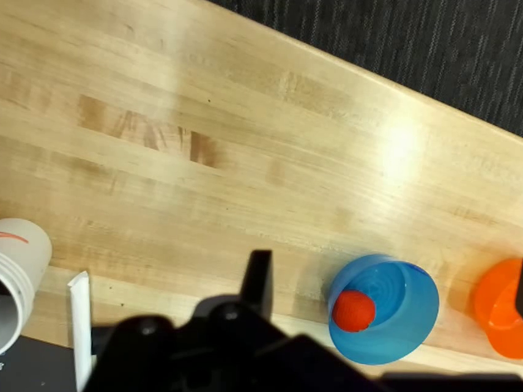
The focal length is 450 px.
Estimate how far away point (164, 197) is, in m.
0.409
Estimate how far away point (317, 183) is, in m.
0.441
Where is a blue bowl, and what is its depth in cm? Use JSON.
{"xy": [406, 324], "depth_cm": 50.0}
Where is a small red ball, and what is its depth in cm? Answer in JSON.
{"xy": [354, 310], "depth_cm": 44.8}
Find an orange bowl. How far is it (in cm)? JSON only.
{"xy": [501, 294], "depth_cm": 50.6}
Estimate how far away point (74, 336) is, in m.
0.426
